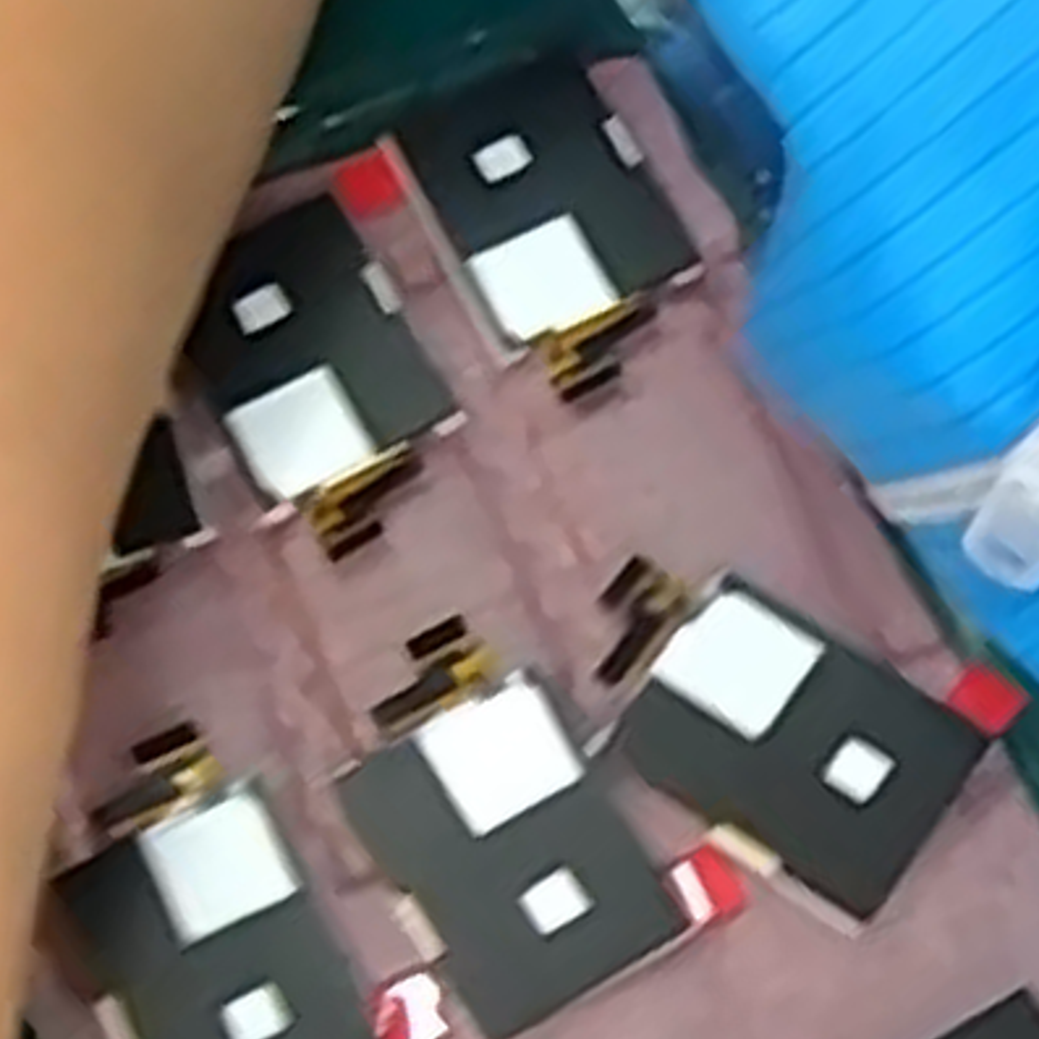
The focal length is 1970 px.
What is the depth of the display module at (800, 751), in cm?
29.0
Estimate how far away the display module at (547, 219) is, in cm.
32.0
